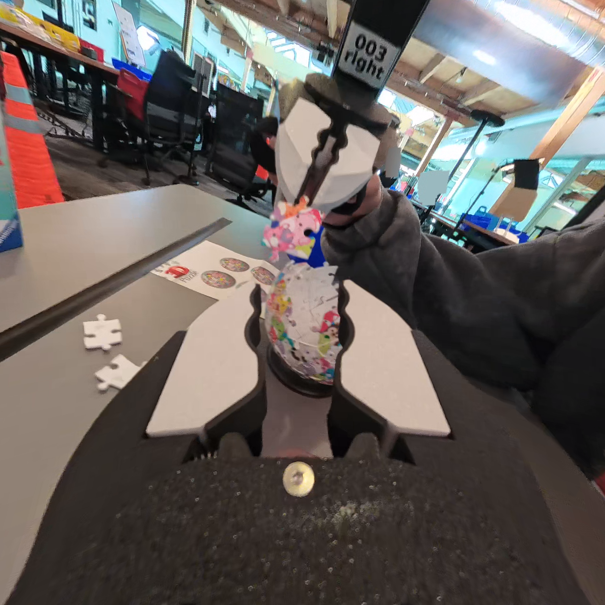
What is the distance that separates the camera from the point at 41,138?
1.279 m

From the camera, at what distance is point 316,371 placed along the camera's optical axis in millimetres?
206

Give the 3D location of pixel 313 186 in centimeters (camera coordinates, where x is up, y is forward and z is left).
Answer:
(6.5, 14.1, -0.6)

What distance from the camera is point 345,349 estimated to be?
0.091 m

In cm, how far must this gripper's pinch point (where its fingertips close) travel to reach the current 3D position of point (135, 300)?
21.1

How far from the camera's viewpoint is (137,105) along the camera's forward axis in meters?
2.178

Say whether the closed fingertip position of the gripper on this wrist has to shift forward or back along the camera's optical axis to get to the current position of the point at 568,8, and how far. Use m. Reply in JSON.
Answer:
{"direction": "forward", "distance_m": 2.251}

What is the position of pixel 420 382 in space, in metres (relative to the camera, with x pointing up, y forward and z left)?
(-0.023, 0.073, -0.034)

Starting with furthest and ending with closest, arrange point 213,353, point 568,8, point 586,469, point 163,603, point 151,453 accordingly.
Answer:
1. point 568,8
2. point 586,469
3. point 213,353
4. point 151,453
5. point 163,603

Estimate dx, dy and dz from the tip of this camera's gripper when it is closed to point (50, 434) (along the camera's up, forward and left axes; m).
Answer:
(-0.088, 0.007, 0.148)

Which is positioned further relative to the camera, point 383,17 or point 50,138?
point 50,138

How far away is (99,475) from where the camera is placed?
0.053 meters

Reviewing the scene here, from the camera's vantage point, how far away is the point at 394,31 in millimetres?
171

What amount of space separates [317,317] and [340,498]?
145 millimetres

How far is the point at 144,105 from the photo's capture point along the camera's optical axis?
2114mm

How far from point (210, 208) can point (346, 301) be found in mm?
567

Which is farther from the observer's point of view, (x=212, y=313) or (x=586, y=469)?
(x=586, y=469)

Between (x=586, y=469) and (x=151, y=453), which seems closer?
(x=151, y=453)

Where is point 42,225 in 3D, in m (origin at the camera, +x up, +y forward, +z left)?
(0.093, 0.308, 0.316)

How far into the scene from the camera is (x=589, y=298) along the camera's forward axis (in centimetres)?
30.2

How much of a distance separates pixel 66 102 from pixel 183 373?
5.205 meters

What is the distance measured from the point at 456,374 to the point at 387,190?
289 millimetres

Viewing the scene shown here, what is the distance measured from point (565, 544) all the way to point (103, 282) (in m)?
0.496

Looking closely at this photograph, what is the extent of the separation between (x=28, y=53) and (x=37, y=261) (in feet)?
19.160

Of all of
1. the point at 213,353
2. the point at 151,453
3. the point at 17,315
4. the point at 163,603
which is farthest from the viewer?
the point at 17,315

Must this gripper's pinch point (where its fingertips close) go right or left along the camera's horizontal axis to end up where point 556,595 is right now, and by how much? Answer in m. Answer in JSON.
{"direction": "right", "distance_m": 0.041}

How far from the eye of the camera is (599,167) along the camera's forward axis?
159.01 inches
